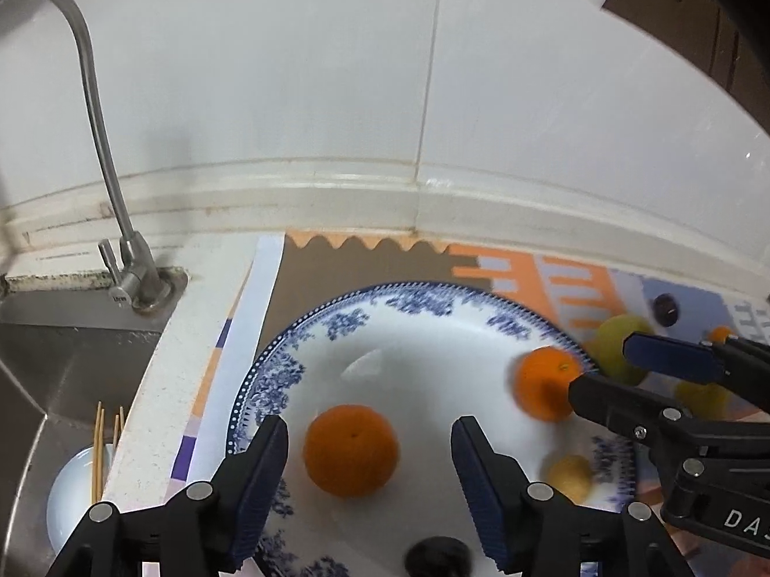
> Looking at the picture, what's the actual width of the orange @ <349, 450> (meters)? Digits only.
0.039
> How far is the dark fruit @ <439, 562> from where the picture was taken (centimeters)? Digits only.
11.3
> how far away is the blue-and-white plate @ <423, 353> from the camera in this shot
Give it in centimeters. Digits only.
20.8
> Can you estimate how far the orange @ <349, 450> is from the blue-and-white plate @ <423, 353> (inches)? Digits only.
3.6
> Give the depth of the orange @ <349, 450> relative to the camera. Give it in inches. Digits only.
5.2
